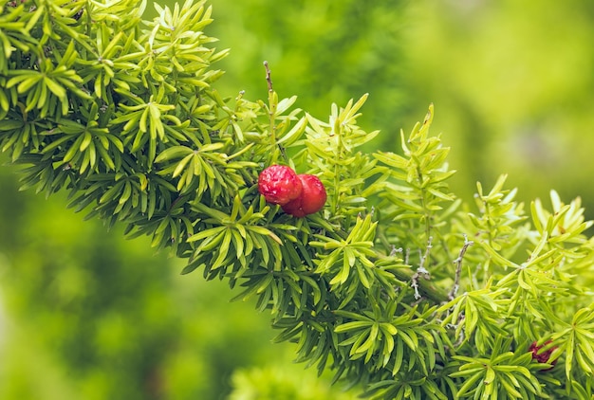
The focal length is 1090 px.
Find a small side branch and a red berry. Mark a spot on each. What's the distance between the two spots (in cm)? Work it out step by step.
Small side branch: at (459, 267), depth ≈ 23.6 cm
Red berry: at (307, 197), depth ≈ 21.9 cm
Difference in the image plane ≈ 3.6 cm
Depth difference = 23.6 − 21.9 = 1.7 cm
Distance = √(difference in the image plane² + depth difference²) = √(3.6² + 1.7²) = 4.0 cm
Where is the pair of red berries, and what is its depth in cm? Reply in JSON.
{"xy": [291, 190], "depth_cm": 21.3}
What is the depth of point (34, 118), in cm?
20.6
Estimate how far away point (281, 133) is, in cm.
22.7
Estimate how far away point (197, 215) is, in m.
0.218
